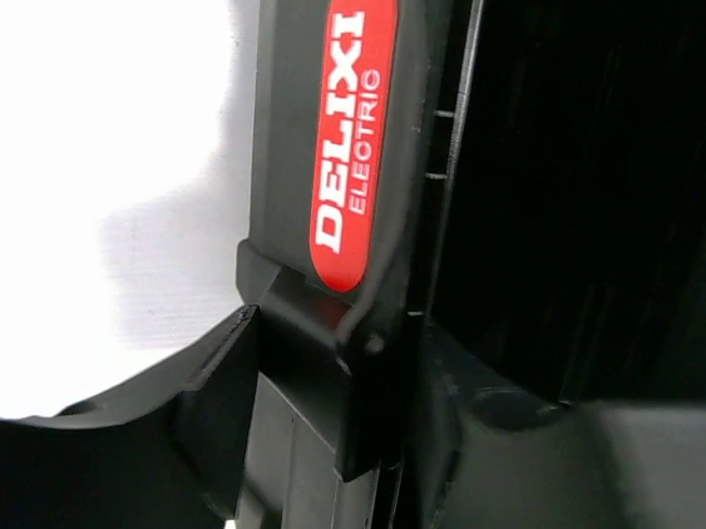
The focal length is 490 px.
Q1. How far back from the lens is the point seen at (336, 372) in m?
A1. About 0.113 meters.

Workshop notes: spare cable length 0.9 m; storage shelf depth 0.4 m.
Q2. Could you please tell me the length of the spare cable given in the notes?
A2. It is 0.9 m.

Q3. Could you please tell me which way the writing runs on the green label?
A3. The label is actually red, and its writing runs upward along the photo, turned on its side.

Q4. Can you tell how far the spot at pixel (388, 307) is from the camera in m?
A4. About 0.110 meters.

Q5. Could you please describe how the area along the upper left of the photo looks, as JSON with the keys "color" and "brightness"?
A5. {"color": "white to light grey", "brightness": "very bright, partly overexposed"}

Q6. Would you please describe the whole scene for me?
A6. A close-up shows a dark, long object with a red, rounded label reading "DELIXI ELECTRIC" in white letters. Black gripper fingers reach in from the lower left and lower right, on either side of its lower part. The upper left of the view is bright white to light grey, while the right side is very dark.

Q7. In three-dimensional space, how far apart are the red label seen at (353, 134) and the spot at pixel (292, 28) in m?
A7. About 0.044 meters.

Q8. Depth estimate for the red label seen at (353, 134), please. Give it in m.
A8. About 0.117 meters.

